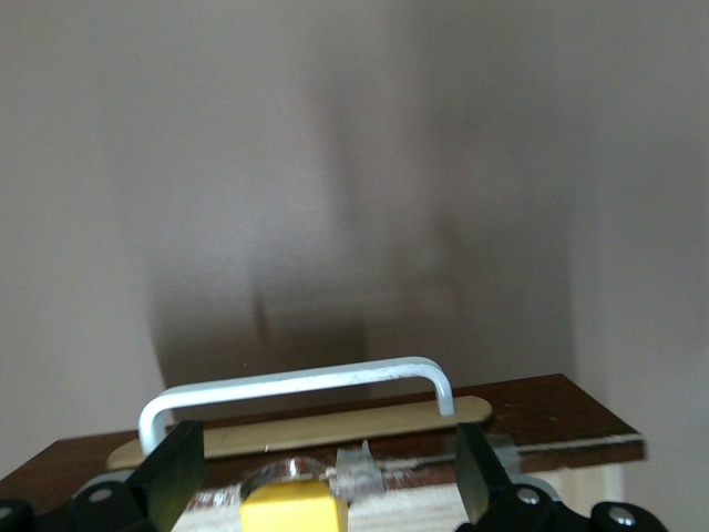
Let me check the distance from point (491, 52) to point (142, 304). Measure in centimetres. Leave out the unit.

34.8

How far into the scene is point (55, 207), counting from the camera, in centimetres? Leave out the unit.

34.8

Say how far point (180, 492) is from point (41, 409). Measure in centimetres. Leave out the unit.

34.2

